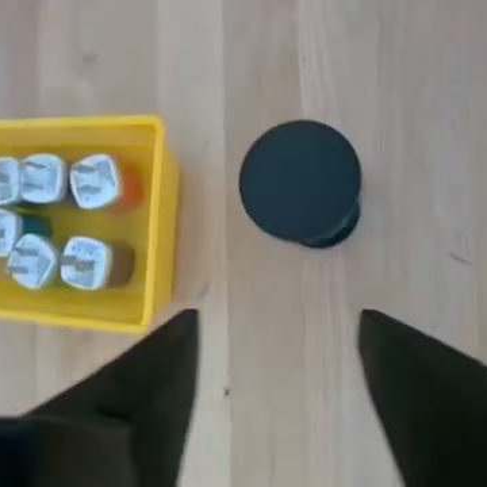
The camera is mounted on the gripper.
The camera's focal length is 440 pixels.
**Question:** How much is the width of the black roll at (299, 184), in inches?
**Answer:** roughly 1.7 inches

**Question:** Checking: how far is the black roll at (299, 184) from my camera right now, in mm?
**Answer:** roughly 153 millimeters

